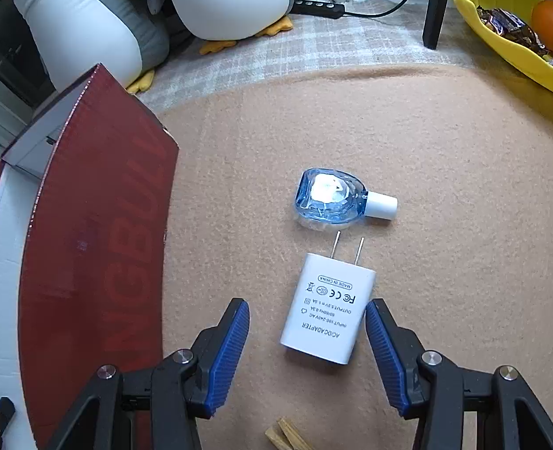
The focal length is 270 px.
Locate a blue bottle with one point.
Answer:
(336, 198)

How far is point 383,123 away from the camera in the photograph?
0.551 feet

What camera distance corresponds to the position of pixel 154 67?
10.91 inches

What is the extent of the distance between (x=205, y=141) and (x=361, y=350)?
7.22 inches

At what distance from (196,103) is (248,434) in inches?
10.24

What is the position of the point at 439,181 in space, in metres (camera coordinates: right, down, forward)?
(0.099, -0.028, 0.145)

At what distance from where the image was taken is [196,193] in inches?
7.44

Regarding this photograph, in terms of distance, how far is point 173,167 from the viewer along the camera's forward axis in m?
0.20

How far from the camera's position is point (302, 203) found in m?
0.15

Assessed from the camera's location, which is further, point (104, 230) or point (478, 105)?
point (478, 105)

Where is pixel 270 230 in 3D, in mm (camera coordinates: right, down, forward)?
(-4, 3, 164)

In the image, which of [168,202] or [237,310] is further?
[168,202]

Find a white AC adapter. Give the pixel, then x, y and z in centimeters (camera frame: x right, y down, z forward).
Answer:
[327,308], at (2.3, 3.8, 11.9)

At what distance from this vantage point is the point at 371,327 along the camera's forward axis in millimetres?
104

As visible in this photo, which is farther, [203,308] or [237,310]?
[203,308]

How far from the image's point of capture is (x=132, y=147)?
0.496ft

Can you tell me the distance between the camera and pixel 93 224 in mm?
119

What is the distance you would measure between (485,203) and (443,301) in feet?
0.23

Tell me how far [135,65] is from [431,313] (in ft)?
1.19
